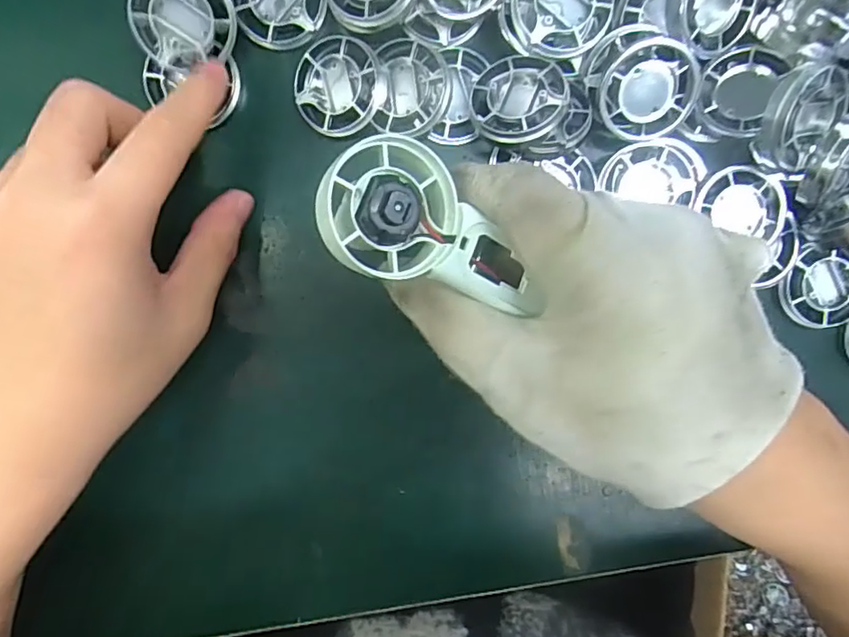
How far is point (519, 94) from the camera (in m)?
0.227
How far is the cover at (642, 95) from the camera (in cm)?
23.4
